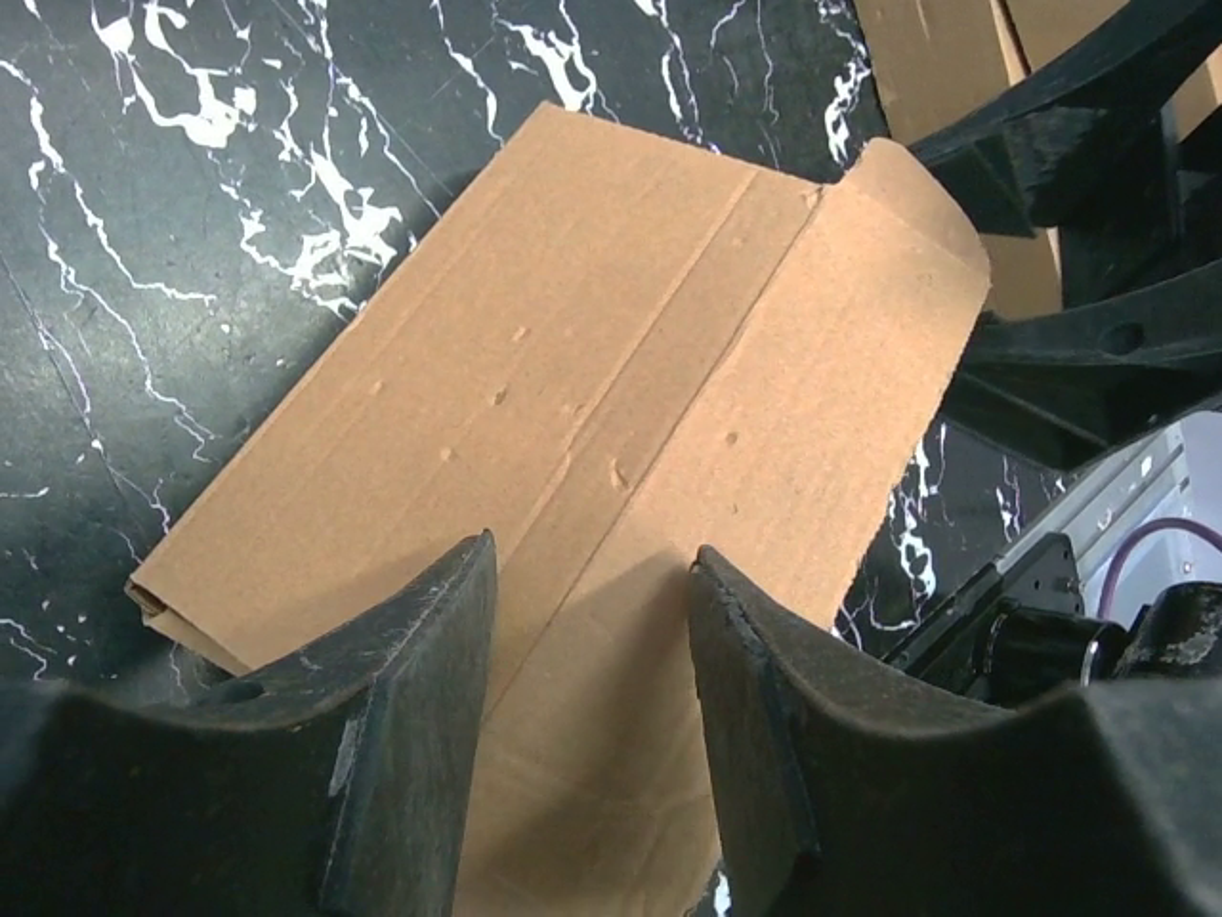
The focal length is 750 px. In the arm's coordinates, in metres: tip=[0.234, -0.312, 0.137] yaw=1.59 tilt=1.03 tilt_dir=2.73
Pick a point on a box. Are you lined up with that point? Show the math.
Box: pixel (655, 348)
Where the gripper would land if it went straight down: (571, 556)
Offset right in the image ≈ 0.027 m
Offset up in the image ≈ 0.046 m
Image right, in the arm's axes = (cos(yaw), sin(yaw)) = (cos(1.59), sin(1.59)) = (-0.019, 1.000)
Image up, in the arm's axes = (-sin(yaw), cos(yaw)) = (-1.000, -0.019)
Move = offset right · image right + offset up · image up = 0.027 · (-0.019, 1.000) + 0.046 · (-1.000, -0.019) = (-0.047, 0.026) m
Goal = tip + move = (0.234, -0.312) + (-0.047, 0.026) = (0.187, -0.286) m
Distance to move = √((-0.047)² + 0.026²) = 0.054 m
Lined up (within 0.02 m)? 0.054 ≥ 0.02, so no
